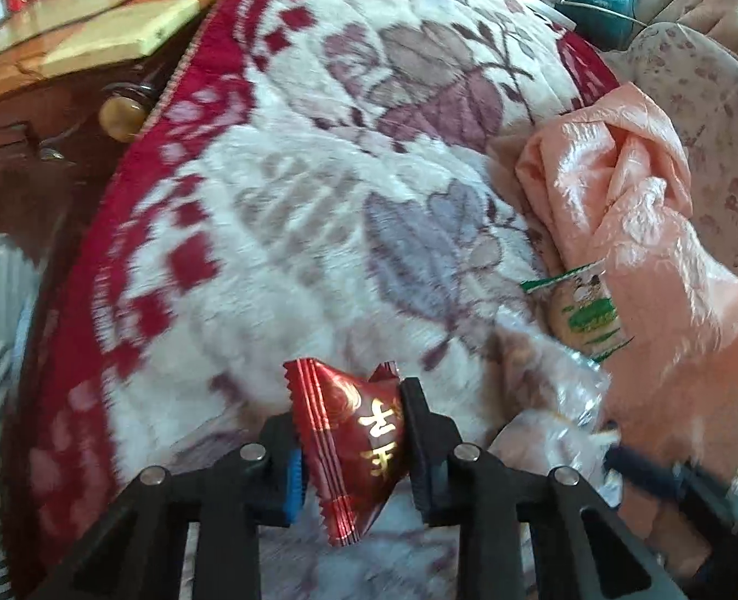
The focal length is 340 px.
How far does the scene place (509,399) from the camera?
0.159 metres

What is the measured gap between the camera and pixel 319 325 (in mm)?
157

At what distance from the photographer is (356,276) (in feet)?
0.567

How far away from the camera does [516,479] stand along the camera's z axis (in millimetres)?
72

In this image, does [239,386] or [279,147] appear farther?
[279,147]

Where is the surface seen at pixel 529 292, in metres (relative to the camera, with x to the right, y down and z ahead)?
(0.111, -0.005, 0.215)

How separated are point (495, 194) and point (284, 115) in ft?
0.595

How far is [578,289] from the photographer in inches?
7.50

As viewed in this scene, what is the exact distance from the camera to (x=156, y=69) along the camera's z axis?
282 mm

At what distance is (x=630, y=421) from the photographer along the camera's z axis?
0.595 ft

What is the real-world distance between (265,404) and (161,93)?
16.57 inches

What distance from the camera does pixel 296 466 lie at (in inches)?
3.01

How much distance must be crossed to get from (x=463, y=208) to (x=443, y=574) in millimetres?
219

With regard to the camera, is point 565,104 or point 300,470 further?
point 565,104

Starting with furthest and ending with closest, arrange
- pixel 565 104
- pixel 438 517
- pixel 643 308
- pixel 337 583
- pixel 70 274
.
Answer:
pixel 565 104, pixel 643 308, pixel 70 274, pixel 337 583, pixel 438 517

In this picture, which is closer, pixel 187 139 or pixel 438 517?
pixel 438 517

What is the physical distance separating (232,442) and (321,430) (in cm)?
6.9

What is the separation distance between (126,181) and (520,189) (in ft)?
1.078

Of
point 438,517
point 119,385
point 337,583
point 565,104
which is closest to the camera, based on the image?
point 438,517

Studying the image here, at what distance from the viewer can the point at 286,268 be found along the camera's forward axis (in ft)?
0.538

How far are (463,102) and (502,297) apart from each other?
184 mm

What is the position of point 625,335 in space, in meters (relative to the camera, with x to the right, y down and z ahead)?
(0.177, 0.024, 0.182)

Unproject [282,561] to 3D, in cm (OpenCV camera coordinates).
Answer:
(-3.4, 10.6, 10.3)
